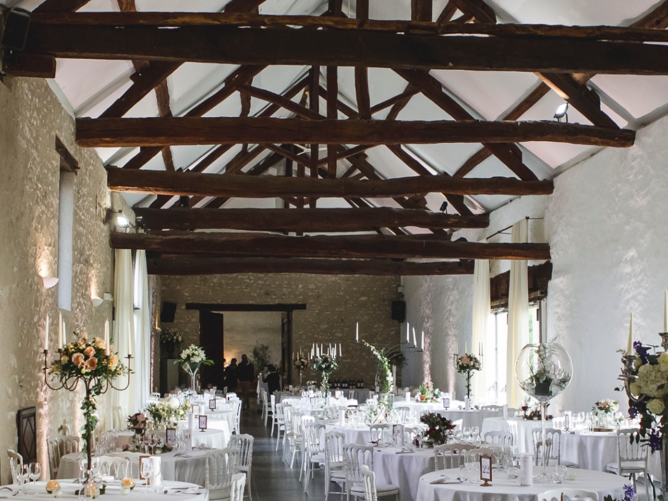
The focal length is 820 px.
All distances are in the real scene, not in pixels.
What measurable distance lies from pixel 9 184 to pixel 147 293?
9.19 m

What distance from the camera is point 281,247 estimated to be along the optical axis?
1385 cm

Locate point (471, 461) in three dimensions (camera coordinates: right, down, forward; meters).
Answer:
(1.06, 1.63, 6.25)

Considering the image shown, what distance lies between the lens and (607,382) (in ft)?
33.7

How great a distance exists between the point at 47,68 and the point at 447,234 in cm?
979

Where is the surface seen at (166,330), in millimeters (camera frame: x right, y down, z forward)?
(-4213, 2044, 20760)

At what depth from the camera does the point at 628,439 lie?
740 centimetres

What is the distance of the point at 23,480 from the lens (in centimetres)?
517

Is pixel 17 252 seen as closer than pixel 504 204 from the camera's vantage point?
Yes

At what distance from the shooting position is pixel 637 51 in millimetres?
7343

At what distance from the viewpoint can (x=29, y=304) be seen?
7.16 m

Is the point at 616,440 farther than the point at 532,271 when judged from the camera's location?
No

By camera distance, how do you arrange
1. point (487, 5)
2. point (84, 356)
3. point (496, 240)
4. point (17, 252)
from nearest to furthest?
point (84, 356)
point (17, 252)
point (487, 5)
point (496, 240)

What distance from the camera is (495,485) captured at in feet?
16.4

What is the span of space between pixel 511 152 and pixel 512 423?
14.4 feet

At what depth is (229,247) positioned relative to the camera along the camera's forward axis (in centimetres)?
1391

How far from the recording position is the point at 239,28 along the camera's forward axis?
7.15 metres

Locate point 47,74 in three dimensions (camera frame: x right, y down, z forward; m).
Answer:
(-2.21, -1.35, 6.52)

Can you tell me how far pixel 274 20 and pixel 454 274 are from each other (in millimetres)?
10562

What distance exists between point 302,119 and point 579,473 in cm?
468

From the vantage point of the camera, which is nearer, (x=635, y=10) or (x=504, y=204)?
(x=635, y=10)

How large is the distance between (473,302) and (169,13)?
9.77 meters

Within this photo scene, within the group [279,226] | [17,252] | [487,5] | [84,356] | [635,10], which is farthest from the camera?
[279,226]
